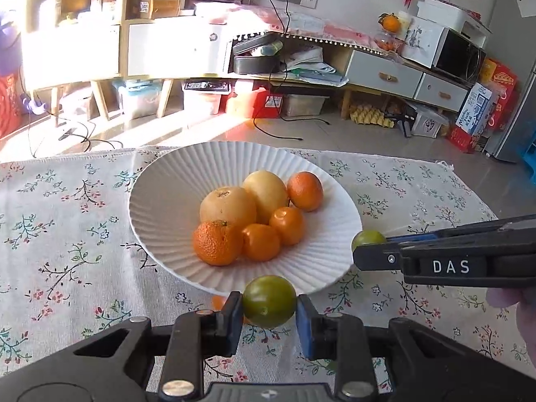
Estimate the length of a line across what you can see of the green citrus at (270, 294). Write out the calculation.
Actual size: about 2.7 cm
Edge pixels: (270, 275), (270, 328)
Size in pixels = 328 - 275 = 53 px
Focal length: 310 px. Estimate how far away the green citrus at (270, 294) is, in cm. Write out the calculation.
Depth = focal length * actual size / size in pixels = 310 * 2.7 / 53 = 15.8 cm
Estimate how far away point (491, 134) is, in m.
1.605
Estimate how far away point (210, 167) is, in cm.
31.9
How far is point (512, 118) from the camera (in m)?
1.488
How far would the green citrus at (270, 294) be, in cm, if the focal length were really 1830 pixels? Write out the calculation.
Depth = focal length * actual size / size in pixels = 1830 * 2.7 / 53 = 93.2 cm
